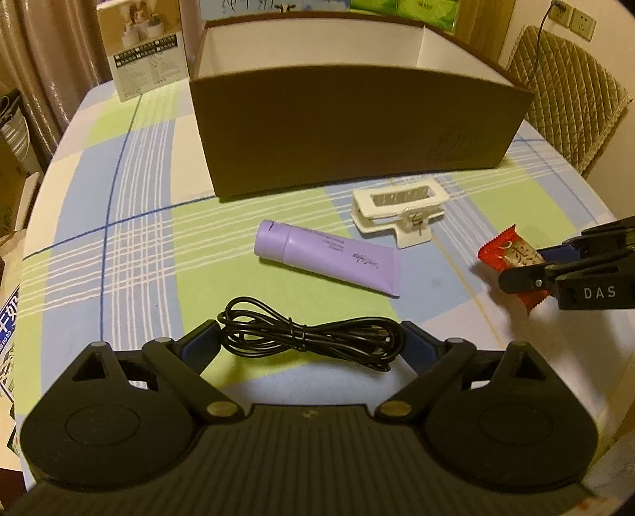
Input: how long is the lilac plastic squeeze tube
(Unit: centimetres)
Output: That's around 11.0 cm.
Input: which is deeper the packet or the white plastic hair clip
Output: The white plastic hair clip is further away.
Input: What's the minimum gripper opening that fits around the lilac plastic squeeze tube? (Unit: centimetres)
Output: That'd be about 3.0 cm.
